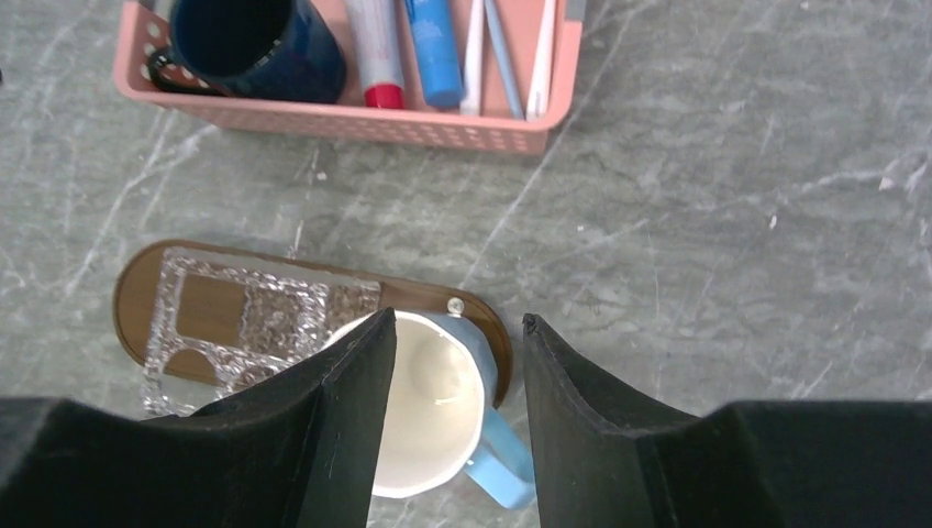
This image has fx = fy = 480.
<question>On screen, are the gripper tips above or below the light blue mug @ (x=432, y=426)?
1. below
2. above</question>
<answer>2</answer>
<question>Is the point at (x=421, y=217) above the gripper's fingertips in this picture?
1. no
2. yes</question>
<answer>2</answer>
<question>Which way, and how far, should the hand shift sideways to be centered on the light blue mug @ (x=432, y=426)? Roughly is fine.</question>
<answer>2 cm to the left.</answer>
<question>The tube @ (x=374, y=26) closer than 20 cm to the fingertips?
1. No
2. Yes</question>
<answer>1</answer>
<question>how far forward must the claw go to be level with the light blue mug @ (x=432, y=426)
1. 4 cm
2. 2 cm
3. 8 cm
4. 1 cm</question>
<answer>2</answer>
